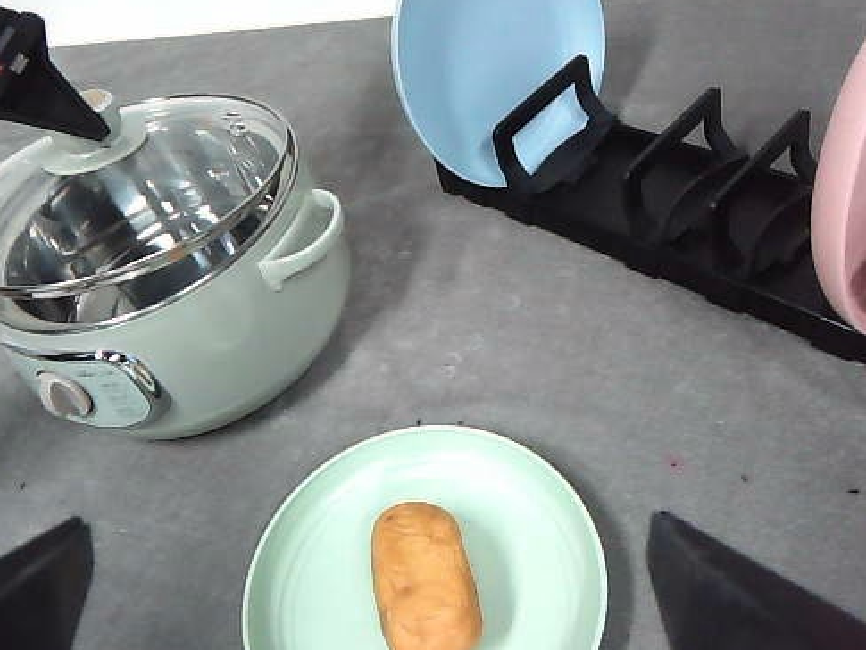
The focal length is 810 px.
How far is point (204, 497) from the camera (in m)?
0.546
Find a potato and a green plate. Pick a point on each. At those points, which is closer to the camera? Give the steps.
Potato: pixel (425, 584), depth: about 40.5 cm
Green plate: pixel (304, 627), depth: about 45.8 cm
Depths: 40.5 < 45.8
Answer: potato
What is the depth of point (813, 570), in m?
0.411
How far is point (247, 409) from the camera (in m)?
0.552
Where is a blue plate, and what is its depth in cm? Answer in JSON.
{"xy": [490, 38], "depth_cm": 62.2}
